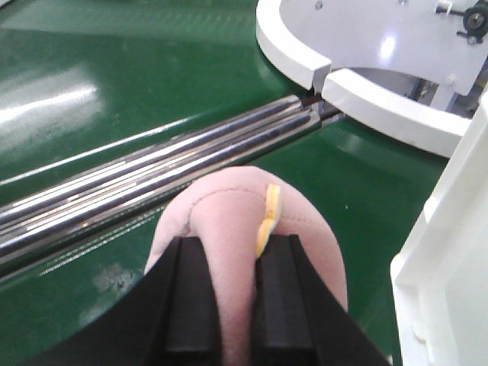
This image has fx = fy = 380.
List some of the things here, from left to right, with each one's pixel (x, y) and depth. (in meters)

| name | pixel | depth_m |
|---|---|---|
| metal rod | [19, 243] | 0.342 |
| metal rod | [110, 171] | 0.423 |
| metal rod | [120, 182] | 0.412 |
| white plastic container | [440, 273] | 0.270 |

